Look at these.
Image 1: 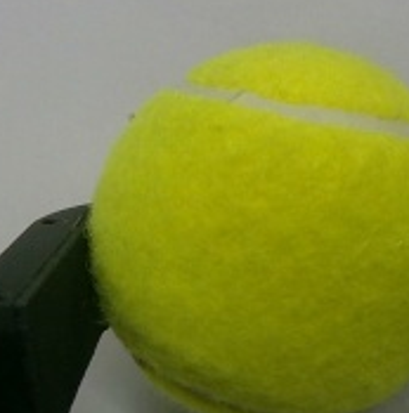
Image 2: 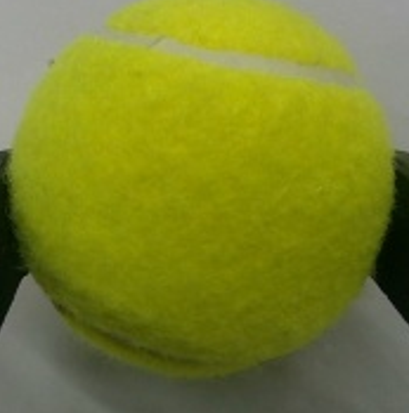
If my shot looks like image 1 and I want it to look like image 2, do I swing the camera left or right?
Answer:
right
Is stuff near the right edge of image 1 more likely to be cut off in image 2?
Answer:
no
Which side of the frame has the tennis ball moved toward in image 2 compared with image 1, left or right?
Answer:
left
